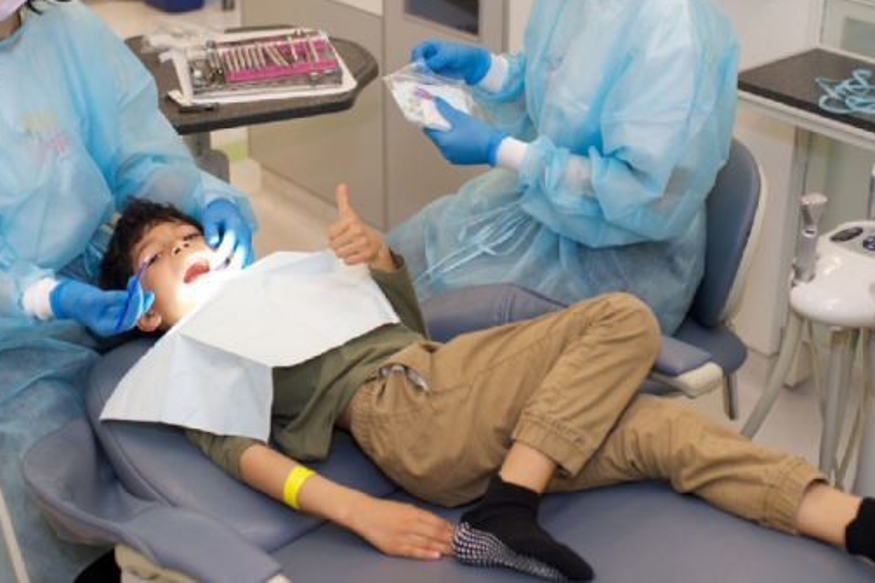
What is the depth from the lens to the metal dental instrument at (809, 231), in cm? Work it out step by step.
Opposite edges: (815, 193), (799, 282)
Physical size parallel to the image plane: about 12.7 cm
Size in pixels = sqrt((815 - 799)^2 + (282 - 193)^2) = 90 px
Focal length: about 1290 px
Depth = focal length * physical size / size in pixels = 1290 * 12.7 / 90 = 182.0 cm
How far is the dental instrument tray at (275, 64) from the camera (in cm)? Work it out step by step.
Opposite edges: (186, 73), (344, 62)
Physical size parallel to the image plane: about 32.3 cm
Size in pixels = sqrt((344 - 186)^2 + (73 - 62)^2) = 158 px
Depth = focal length * physical size / size in pixels = 1290 * 32.3 / 158 = 263.7 cm
